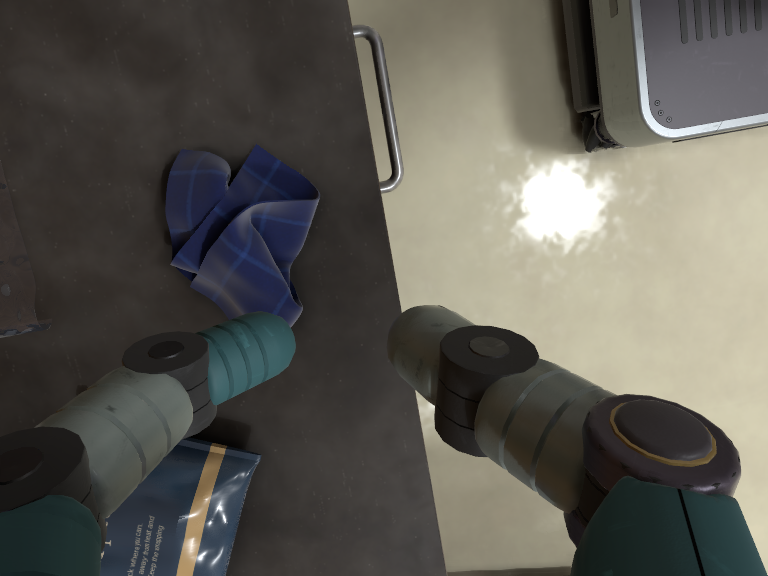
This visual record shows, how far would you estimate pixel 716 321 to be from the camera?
1.128 meters

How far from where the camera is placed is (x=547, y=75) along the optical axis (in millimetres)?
1031

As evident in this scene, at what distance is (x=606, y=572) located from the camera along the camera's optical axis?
0.326 ft

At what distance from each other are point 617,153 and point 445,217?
369 mm

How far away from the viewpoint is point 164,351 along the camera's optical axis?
6.52 inches

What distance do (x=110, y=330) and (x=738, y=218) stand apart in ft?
3.908

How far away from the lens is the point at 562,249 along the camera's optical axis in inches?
42.80

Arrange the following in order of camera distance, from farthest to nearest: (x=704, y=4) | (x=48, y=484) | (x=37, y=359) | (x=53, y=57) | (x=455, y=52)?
(x=455, y=52) → (x=704, y=4) → (x=37, y=359) → (x=53, y=57) → (x=48, y=484)

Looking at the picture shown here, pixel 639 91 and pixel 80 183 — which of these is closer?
pixel 80 183

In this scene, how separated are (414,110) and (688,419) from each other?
3.207 ft

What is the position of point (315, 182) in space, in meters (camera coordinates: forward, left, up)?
(0.358, 0.047, 0.072)

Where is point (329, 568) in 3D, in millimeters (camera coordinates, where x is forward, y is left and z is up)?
(404, 42, -215)

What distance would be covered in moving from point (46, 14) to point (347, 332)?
0.922 feet

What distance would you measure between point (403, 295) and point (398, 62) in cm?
45.5

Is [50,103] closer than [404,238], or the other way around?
[50,103]

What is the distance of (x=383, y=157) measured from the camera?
104.0 centimetres

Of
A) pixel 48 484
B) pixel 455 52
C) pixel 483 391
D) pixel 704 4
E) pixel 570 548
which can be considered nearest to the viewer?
pixel 48 484

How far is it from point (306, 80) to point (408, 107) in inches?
28.36

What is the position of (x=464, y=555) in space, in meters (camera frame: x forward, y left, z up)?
(1.186, -0.181, -0.602)

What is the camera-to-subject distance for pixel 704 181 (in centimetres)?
107.9

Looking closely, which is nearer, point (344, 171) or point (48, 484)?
point (48, 484)

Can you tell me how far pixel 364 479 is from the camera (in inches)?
15.50

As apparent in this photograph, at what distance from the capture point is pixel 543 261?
108.9 cm
